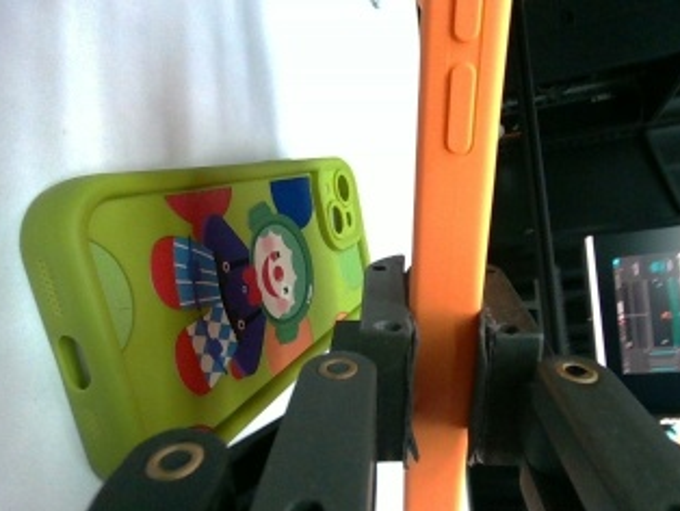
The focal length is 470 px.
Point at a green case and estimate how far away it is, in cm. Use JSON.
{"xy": [195, 265], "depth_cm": 12.5}
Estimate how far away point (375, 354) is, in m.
0.076
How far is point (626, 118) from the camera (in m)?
1.409
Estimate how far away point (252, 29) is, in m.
0.182
